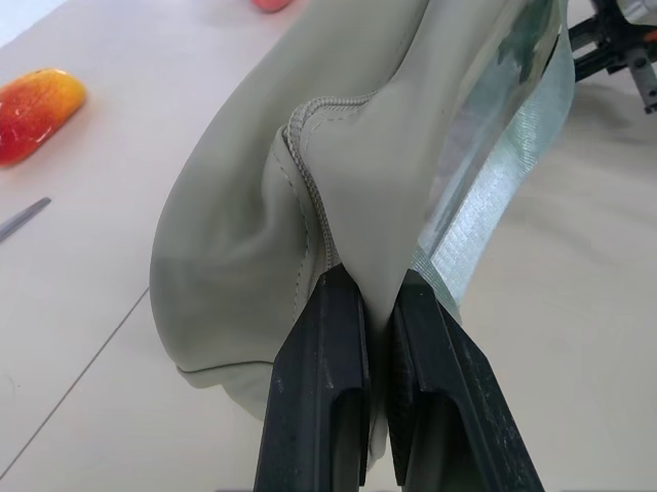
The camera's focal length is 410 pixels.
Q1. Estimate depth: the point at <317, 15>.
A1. The depth is 118 mm.

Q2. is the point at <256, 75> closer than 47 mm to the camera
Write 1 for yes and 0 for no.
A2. 0

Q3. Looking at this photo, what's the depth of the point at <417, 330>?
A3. Estimated at 66 mm.

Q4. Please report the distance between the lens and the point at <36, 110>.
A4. 345 mm.

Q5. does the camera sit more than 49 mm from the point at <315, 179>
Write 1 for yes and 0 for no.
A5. 1

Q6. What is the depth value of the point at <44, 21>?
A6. Close to 501 mm.

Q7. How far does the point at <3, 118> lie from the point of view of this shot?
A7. 330 mm.

